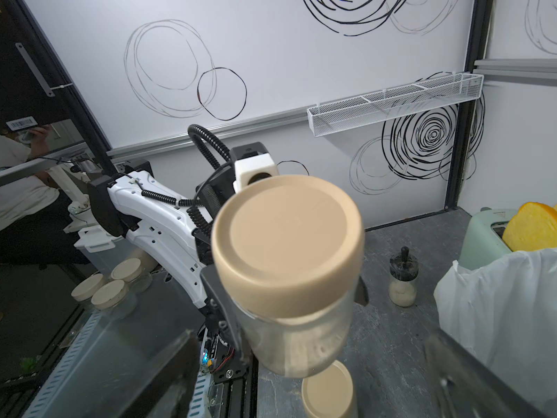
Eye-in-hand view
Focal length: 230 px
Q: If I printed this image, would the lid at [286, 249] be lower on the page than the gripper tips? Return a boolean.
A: False.
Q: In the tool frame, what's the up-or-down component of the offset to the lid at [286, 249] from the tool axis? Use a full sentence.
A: In the end effector frame, the vertical misalignment between the approach axis and the lid at [286, 249] is 22 mm up.
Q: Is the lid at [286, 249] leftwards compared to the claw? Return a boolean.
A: true
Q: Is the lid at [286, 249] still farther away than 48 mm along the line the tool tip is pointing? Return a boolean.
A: false
